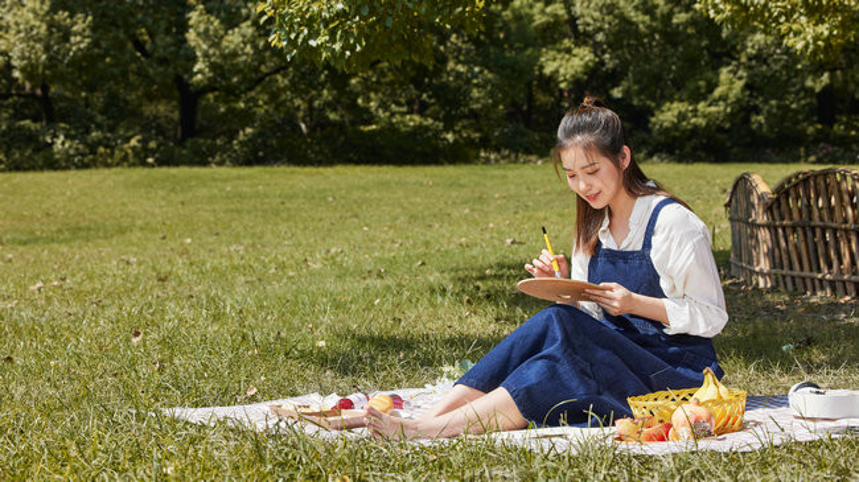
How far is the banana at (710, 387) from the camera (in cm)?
319.5
